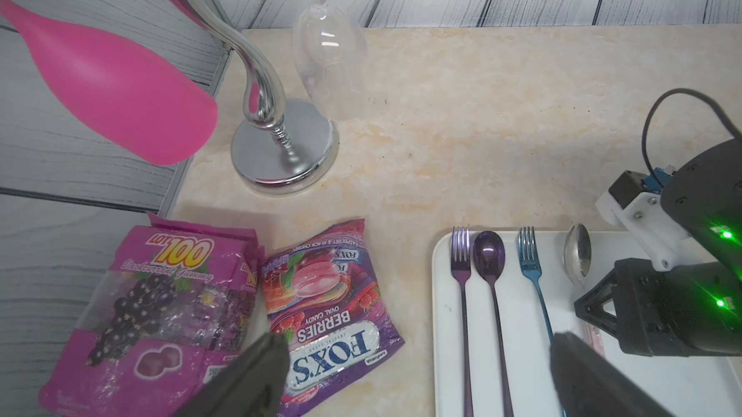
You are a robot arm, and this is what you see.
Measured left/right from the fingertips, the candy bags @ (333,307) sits 78 millimeters left.
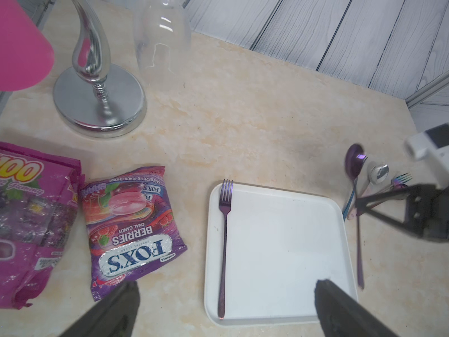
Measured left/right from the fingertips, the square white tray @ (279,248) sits 113 millimeters right.
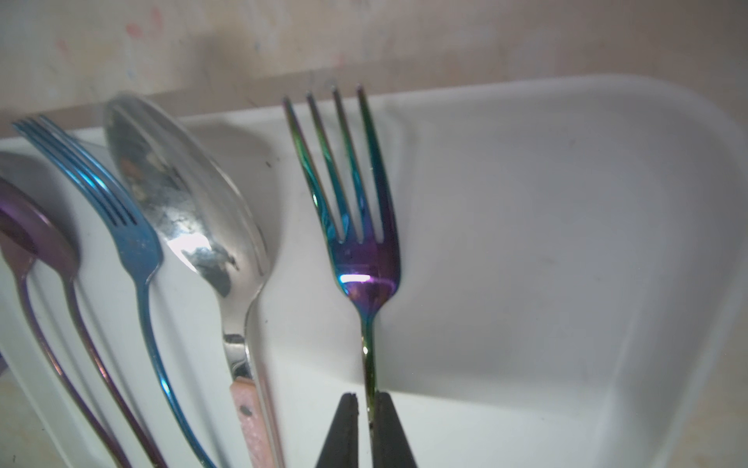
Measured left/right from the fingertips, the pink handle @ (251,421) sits 58 millimeters left.
